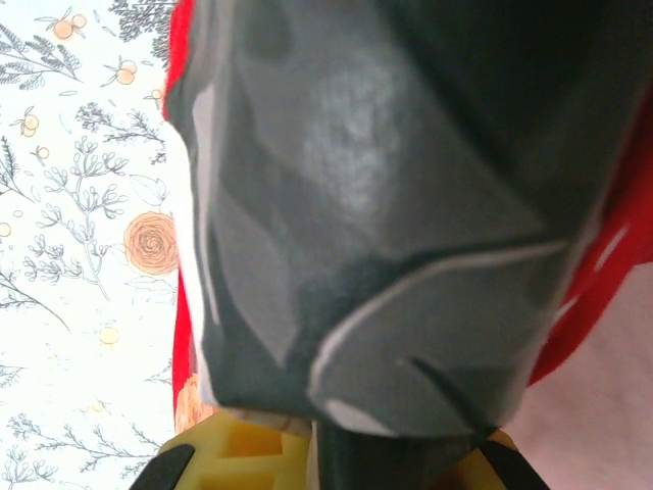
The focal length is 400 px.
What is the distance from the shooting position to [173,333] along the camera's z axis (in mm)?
247

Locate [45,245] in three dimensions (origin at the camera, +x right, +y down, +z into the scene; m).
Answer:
(-0.179, 0.001, 0.248)

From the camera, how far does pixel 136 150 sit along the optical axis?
244 mm

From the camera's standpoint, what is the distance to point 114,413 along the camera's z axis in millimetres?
252

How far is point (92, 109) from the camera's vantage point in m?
0.244

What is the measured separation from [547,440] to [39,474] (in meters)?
0.301

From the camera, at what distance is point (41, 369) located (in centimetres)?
25.2

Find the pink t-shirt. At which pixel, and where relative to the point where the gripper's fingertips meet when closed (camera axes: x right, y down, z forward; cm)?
(612,429), offset (11.6, 4.1, 6.9)

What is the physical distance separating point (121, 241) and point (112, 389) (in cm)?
9.5

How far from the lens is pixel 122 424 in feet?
0.826

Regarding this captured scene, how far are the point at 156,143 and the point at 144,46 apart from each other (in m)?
0.059

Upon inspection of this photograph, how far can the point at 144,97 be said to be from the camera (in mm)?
242

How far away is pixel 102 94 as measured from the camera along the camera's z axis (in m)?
0.243

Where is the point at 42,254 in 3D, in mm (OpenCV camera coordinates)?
(-181, 6, 249)

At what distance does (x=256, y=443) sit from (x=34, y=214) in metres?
0.255
